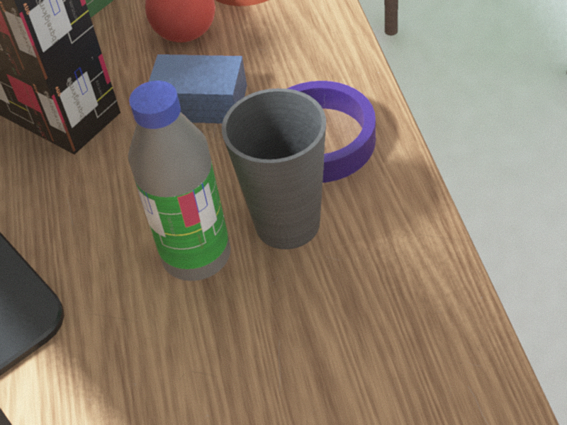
[request] What's the range from the camera to the cup @ <283, 181>, in cm? Digits only.
[reply] 61.4
[request] farther from camera: the block @ <203, 83> than the bottle @ <176, 185>? Answer yes or no.
[reply] Yes.
[request] Which one is less deep in the scene, the spot at <94, 349> or the spot at <115, 2>?
[reply] spot at <94, 349>
[request] What's the distance to the spot at <300, 163> from the camera position, in cm? Digits only.
[reply] 60.5
[request] If I'm looking through this camera, how far away is the spot at <3, 26>, in cm? Digits only.
[reply] 68.4
[request] Distance of the spot at <1, 32> from the lens, in cm? Digits only.
[reply] 69.4
[request] how far apart the bottle @ <176, 185> and the block @ <203, 83>
[cm] Digits only.
[reply] 19.0
